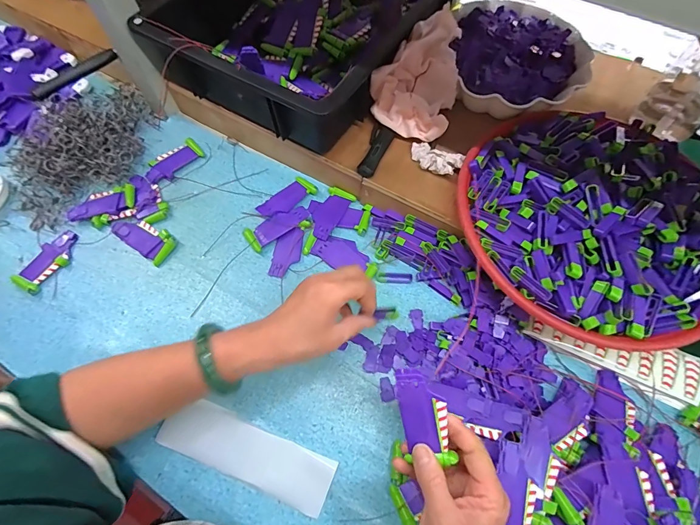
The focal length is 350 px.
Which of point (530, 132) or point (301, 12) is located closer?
point (530, 132)

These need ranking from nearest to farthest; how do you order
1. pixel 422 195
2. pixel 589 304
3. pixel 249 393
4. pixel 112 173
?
pixel 589 304, pixel 249 393, pixel 422 195, pixel 112 173

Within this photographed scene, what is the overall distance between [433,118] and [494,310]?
0.828 ft

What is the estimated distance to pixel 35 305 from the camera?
45.3cm

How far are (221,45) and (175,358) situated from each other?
1.601 feet

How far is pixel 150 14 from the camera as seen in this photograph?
0.465 metres

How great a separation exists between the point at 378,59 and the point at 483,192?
0.203 meters

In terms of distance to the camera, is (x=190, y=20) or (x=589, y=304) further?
(x=190, y=20)

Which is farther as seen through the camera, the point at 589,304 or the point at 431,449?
the point at 589,304

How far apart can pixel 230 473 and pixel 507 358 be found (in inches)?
13.06

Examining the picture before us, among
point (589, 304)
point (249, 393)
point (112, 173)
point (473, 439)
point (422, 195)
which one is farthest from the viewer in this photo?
point (112, 173)

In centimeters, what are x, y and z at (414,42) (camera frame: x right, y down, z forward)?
(8.6, -29.5, 47.4)

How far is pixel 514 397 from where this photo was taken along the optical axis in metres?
0.399

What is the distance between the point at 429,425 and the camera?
290 millimetres

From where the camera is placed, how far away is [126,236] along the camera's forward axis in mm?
487

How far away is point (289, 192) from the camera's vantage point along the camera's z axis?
51.6 centimetres

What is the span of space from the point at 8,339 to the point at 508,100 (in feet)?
2.314

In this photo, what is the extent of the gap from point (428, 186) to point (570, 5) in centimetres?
66.4

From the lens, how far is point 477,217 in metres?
0.416

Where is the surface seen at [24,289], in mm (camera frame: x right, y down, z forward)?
(-421, 35, 455)

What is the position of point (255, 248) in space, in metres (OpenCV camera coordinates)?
(-0.128, -0.019, 0.479)

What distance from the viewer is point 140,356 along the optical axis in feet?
1.068

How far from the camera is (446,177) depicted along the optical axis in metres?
0.462
